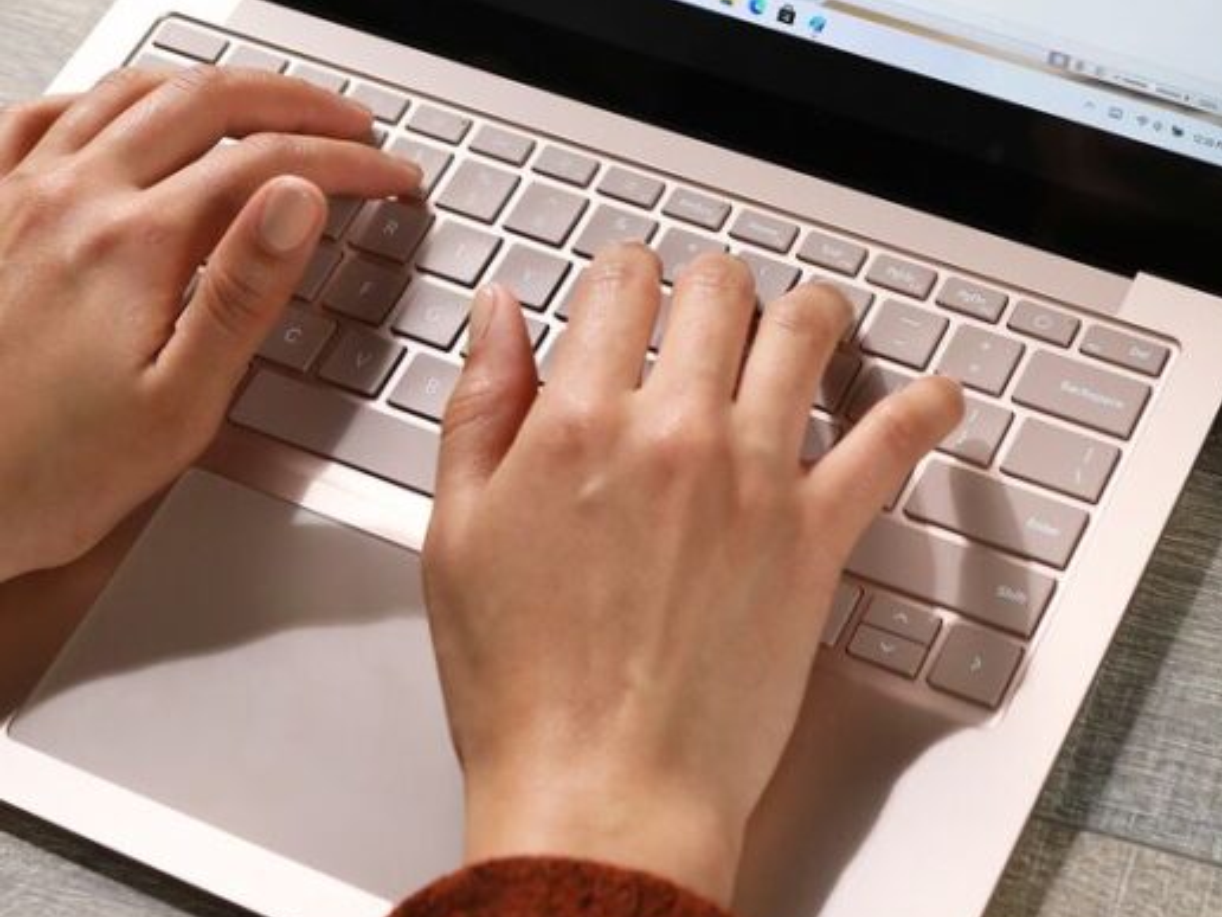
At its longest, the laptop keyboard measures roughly 252 mm.
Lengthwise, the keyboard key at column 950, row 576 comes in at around 45 mm.
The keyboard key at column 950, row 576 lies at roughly 727 mm from the camera.
